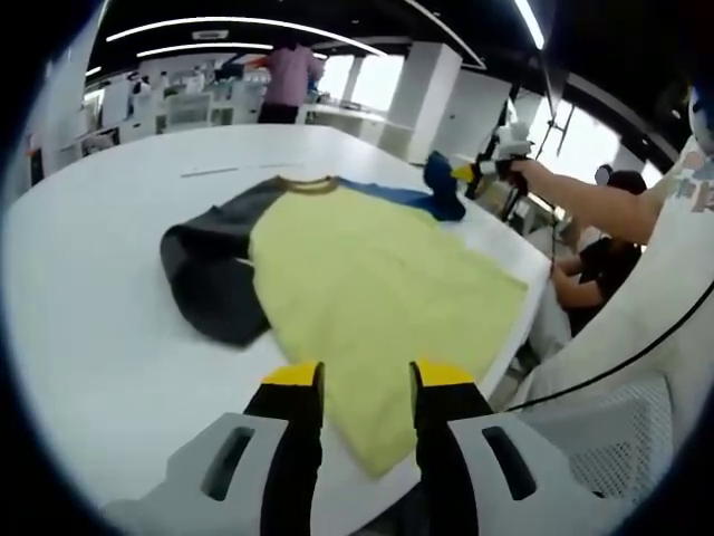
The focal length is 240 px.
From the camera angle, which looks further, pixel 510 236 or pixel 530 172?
pixel 510 236

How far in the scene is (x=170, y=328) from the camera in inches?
5.95

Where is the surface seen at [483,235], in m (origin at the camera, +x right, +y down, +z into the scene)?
(0.260, -0.065, 0.478)

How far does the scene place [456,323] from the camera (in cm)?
24.8

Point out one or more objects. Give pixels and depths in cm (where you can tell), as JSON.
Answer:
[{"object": "raglan shirt", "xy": [368, 279], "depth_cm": 26.7}, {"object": "white worktop", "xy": [100, 335]}]

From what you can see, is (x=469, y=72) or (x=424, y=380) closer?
(x=424, y=380)

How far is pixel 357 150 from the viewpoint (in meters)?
0.760

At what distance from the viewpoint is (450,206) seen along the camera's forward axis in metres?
0.492

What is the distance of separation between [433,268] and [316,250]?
0.522 feet

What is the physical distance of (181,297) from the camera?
0.525 ft

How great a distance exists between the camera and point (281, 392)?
0.080 metres

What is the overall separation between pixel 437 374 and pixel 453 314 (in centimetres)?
18.0

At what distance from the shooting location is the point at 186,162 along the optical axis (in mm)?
397

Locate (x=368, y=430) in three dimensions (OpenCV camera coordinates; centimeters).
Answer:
(0.1, 12.0, 14.0)

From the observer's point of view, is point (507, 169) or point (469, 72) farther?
point (469, 72)

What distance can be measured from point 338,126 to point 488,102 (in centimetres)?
304.7

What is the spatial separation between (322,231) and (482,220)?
437 millimetres

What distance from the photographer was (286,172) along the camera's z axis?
0.456 metres
